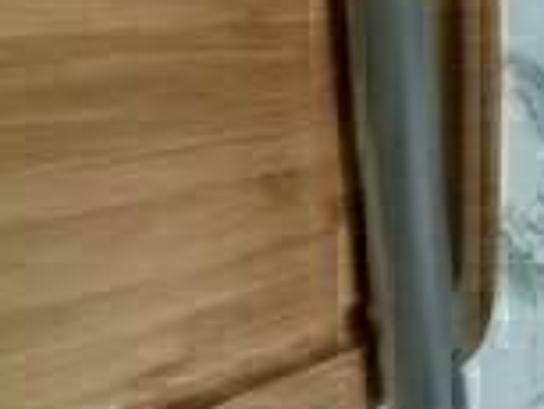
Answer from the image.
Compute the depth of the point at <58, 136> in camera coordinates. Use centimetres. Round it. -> approximately 18 cm
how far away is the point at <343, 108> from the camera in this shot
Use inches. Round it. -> approximately 9 in
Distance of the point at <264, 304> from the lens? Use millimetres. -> approximately 213 mm
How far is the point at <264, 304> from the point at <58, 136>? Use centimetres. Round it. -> approximately 6 cm
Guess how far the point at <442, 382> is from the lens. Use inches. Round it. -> approximately 9 in
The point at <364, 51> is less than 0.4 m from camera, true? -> yes
